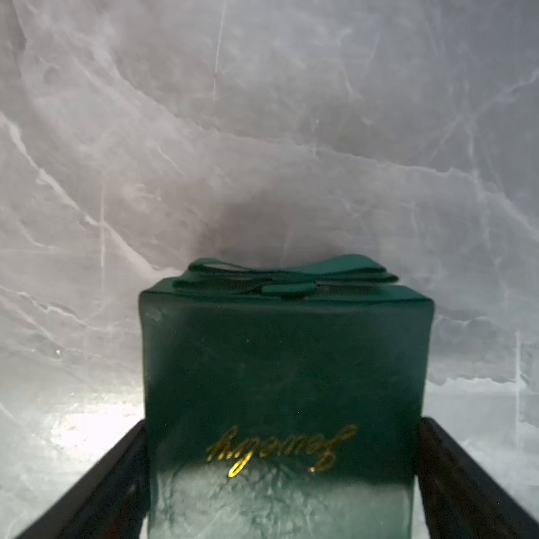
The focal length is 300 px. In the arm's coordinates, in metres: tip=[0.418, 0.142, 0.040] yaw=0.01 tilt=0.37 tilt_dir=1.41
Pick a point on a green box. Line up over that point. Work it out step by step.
Green box: at (283, 355)
Spot straight below the gripper: (287, 435)
Error right in the picture ≈ -0.002 m
Error up in the picture ≈ 0.028 m
Picture right, in the arm's axes = (cos(yaw), sin(yaw)) = (cos(0.01), sin(0.01)) = (1.000, 0.010)
Picture up, in the arm's axes = (-sin(yaw), cos(yaw)) = (-0.010, 1.000)
Move = error right × picture right + error up × picture up = -0.002 × (1.000, 0.010) + 0.028 × (-0.010, 1.000) = (-0.002, 0.028) m
Target = tip + move = (0.418, 0.142) + (-0.002, 0.028) = (0.416, 0.170) m
Distance to move = √((-0.002)² + 0.028²) = 0.028 m
Lined up already (within 0.02 m)? 0.028 ≥ 0.02, so no
